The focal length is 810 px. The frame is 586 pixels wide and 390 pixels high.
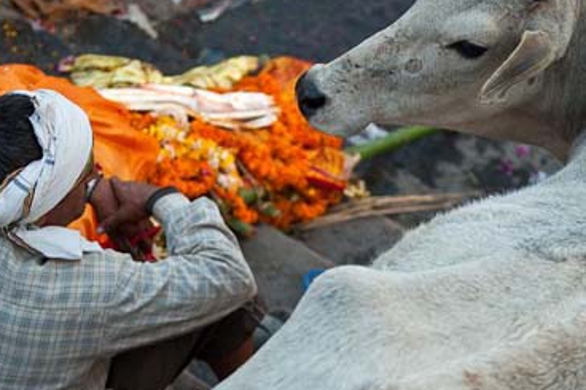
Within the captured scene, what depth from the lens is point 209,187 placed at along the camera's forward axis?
165 inches

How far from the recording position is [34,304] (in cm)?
216

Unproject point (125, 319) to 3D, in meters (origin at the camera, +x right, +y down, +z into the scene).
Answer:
(-0.47, 0.35, 2.26)

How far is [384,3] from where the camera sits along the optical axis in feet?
24.7

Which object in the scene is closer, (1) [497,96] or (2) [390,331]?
(2) [390,331]

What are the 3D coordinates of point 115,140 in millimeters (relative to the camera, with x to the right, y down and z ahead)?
(-879, -268, 4026)

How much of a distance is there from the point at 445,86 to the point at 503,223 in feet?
3.01

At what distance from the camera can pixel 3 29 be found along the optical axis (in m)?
5.80

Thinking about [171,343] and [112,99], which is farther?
[112,99]

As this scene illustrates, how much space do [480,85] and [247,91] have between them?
2.37 meters

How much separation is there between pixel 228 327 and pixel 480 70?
1.33m

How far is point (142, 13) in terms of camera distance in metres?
6.80

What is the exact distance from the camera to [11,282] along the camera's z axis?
7.09 ft

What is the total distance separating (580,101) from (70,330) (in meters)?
2.15

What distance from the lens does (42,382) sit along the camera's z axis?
2245 mm

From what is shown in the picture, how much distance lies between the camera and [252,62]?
5.79 m

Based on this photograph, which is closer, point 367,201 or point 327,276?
point 327,276

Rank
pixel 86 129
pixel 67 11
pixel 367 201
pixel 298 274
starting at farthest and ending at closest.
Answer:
pixel 67 11 → pixel 367 201 → pixel 298 274 → pixel 86 129

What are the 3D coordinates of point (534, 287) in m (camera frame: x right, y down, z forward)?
(0.57, 0.22, 1.91)

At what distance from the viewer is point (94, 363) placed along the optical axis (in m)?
2.40

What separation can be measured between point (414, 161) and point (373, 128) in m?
0.55

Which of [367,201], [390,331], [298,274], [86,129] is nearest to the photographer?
[390,331]

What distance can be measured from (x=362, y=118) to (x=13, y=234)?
143 cm
